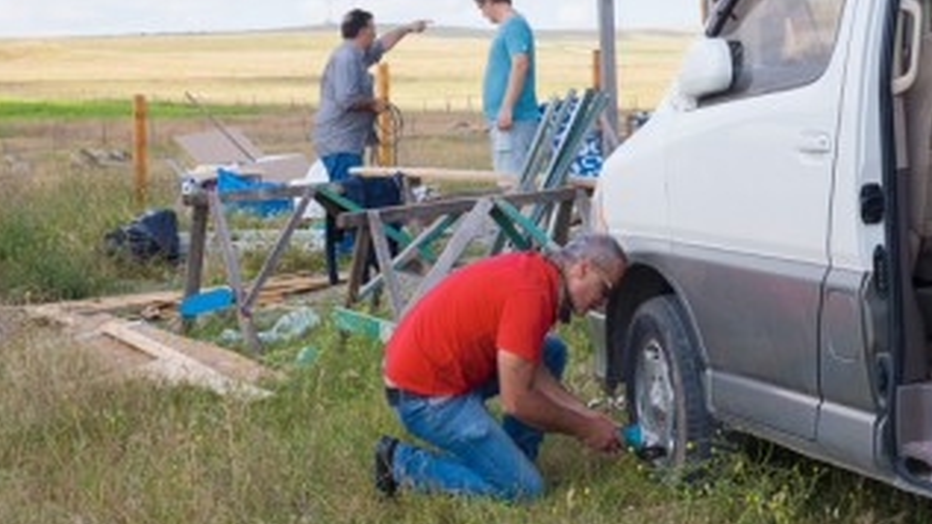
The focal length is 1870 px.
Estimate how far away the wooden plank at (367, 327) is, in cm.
928.9
